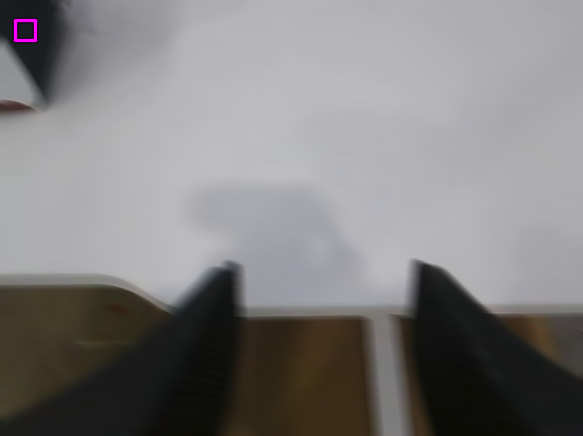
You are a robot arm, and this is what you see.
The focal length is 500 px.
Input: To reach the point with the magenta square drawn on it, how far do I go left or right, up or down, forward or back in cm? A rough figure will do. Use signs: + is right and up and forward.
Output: (-21, 3, 30)
